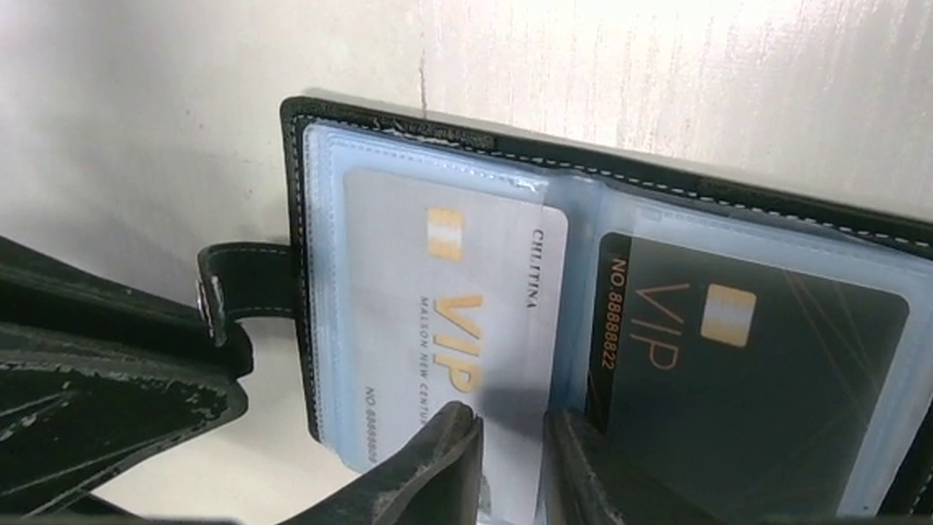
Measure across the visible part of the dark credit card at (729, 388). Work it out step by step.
Physical span ≈ 5.6 cm
Edges: (592, 358), (869, 420)
Span in pixels = sqrt((869 - 592)^2 + (420 - 358)^2) = 284 px
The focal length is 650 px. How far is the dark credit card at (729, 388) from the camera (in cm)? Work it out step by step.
Depth = focal length * physical span / span in pixels = 650 * 5.6 / 284 = 12.8 cm
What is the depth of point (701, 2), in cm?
11.8
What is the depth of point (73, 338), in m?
0.139
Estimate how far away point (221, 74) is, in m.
0.166
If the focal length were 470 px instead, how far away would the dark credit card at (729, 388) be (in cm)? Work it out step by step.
Depth = focal length * physical span / span in pixels = 470 * 5.6 / 284 = 9.3 cm
